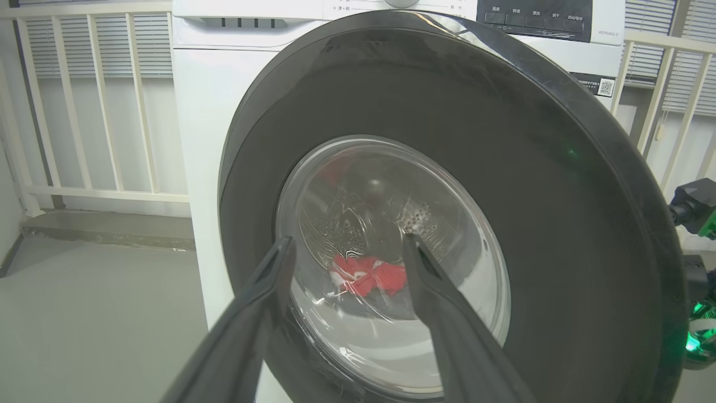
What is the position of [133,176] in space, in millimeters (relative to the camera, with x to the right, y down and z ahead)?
(-1111, -190, 1314)

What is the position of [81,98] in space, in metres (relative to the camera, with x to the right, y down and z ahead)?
(-1.266, -0.530, 1.175)

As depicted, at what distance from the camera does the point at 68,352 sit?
0.70 m

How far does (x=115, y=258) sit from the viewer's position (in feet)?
3.82

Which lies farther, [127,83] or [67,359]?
[127,83]

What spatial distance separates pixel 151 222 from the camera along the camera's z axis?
1.39 metres

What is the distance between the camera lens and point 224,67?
0.35m

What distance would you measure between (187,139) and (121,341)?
0.74m

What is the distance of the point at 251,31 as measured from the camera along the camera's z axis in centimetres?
34.0

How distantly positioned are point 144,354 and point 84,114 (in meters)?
1.20

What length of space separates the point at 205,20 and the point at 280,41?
0.10 m

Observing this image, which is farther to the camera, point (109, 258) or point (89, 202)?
point (89, 202)

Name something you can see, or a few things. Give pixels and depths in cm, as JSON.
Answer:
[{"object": "white railing", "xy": [84, 112], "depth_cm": 119.7}]

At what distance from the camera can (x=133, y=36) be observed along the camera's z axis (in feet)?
3.51

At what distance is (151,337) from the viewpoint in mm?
773

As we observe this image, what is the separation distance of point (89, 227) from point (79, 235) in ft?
0.18

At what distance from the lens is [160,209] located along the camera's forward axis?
4.689ft
